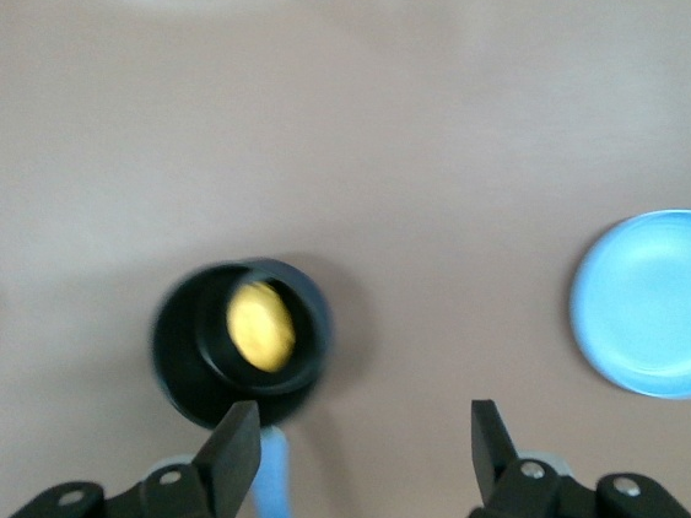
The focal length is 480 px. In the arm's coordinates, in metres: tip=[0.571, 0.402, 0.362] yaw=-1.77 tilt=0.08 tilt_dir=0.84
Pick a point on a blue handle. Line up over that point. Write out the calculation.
Blue handle: at (273, 489)
Spot straight below the gripper: (406, 273)
Gap right in the picture ≈ -0.151 m
Gap up in the picture ≈ -0.242 m
Picture right, in the arm's axes = (cos(yaw), sin(yaw)) = (cos(-1.77), sin(-1.77)) = (-0.198, -0.980)
Picture up, in the arm's axes = (-sin(yaw), cos(yaw)) = (0.980, -0.198)
Move = gap right · picture right + gap up · picture up = -0.151 · (-0.198, -0.980) + (-0.242) · (0.980, -0.198) = (-0.207, 0.196) m
Goal = tip + move = (0.571, 0.402) + (-0.207, 0.196) = (0.364, 0.598) m
Length of the move = √((-0.207)² + 0.196²) = 0.285 m
Lined up before the move (within 0.02 m)? 0.285 ≥ 0.02, so no
